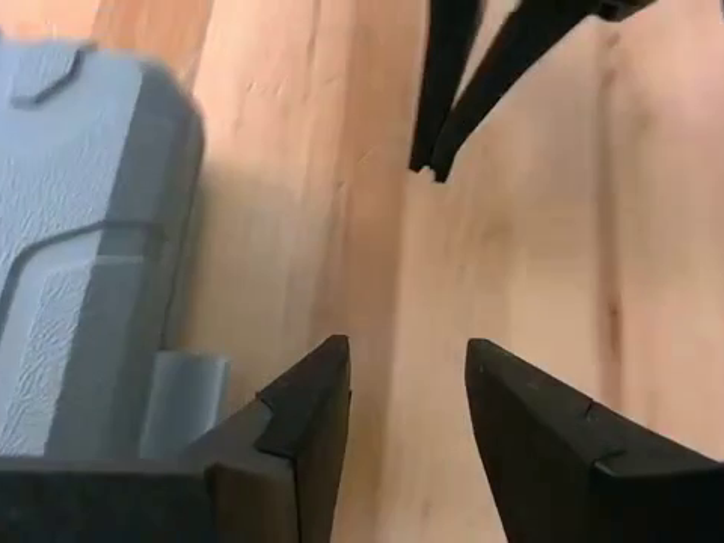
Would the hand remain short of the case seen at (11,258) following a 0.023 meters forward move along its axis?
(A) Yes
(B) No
(B)
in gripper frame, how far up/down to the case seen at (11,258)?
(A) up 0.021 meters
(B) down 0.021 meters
(A)
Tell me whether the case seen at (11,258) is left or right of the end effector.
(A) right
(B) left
(B)
